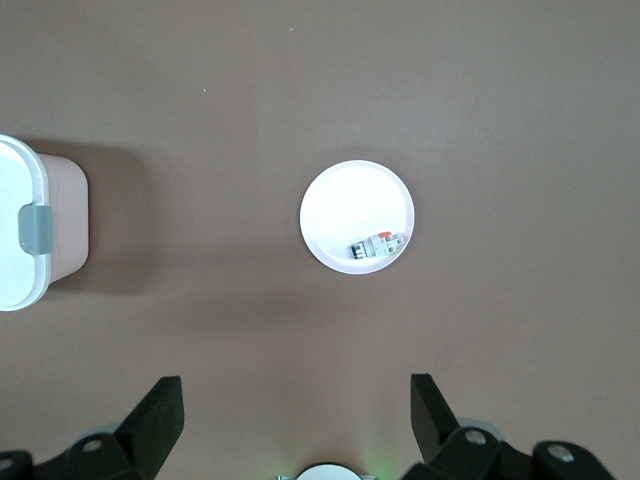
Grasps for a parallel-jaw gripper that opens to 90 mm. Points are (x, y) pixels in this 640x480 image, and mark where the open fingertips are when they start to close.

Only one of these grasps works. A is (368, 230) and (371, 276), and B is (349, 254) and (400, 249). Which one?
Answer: A

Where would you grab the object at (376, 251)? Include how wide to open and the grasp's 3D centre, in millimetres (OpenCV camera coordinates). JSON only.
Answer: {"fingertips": [[302, 246], [323, 235]], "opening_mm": 40, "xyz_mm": [-16, -1, 648]}

